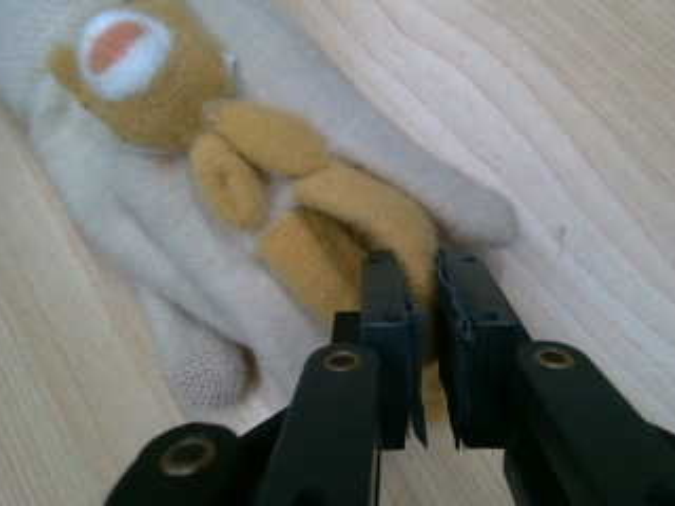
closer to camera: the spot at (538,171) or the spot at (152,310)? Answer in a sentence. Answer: The spot at (152,310) is closer to the camera.
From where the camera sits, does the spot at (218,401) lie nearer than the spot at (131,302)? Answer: Yes
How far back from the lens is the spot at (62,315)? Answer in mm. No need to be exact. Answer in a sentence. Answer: The camera is 166 millimeters from the spot at (62,315).
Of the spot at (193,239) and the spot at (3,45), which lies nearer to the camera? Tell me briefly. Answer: The spot at (193,239), by the look of it.
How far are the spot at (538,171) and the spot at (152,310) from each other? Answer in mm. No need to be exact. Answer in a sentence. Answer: I get 129 millimeters.
